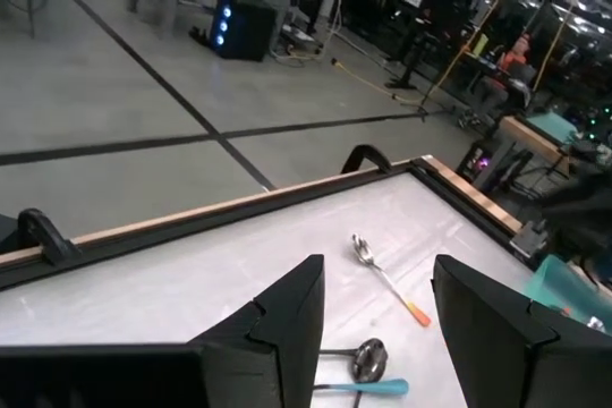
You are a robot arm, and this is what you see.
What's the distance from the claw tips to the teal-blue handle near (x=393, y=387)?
35.0 cm

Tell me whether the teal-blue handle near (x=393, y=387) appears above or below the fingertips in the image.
below

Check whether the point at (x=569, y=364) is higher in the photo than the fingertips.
no

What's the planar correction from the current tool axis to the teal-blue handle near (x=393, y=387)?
right 4.2 cm; down 27.1 cm

